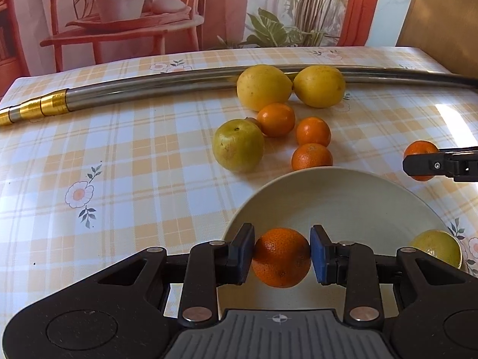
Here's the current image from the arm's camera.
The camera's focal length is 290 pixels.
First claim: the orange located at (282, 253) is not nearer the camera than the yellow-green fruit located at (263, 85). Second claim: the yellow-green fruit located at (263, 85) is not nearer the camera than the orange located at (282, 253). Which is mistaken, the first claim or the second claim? the first claim
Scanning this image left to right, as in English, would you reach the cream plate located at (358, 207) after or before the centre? after
